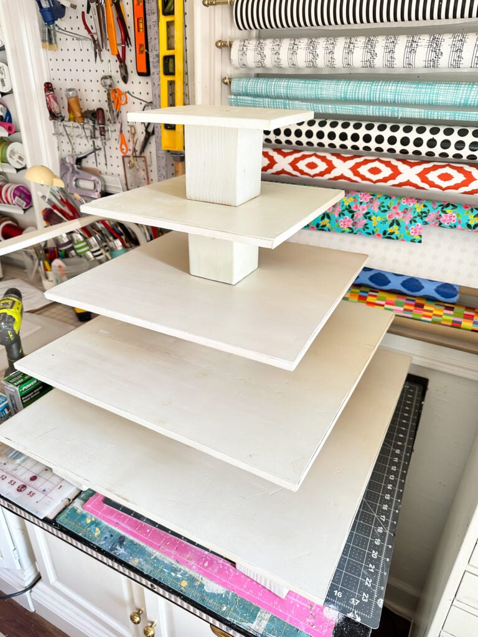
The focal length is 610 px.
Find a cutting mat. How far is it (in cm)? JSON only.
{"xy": [378, 517], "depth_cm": 111.3}
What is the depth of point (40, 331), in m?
1.500
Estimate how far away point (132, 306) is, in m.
0.993
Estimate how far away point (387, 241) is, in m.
1.286
